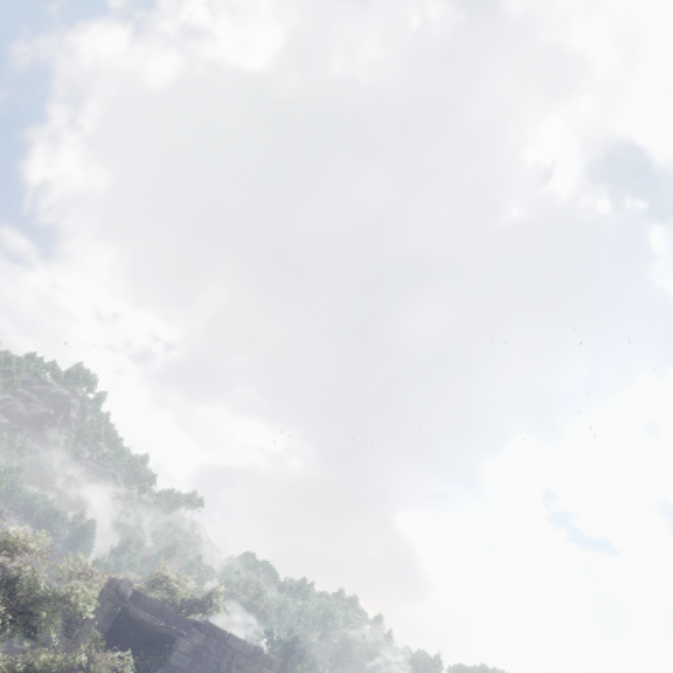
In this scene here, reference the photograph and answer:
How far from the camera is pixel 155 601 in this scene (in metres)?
26.5

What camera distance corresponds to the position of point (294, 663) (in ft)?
154

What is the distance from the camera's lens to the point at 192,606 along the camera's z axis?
29219 mm

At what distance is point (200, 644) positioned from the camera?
2178 centimetres

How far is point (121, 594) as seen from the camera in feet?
78.6

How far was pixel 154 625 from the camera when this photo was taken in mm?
21623

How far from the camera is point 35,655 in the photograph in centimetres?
1280

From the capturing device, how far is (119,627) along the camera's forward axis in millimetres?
25490

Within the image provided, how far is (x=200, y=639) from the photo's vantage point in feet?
71.5
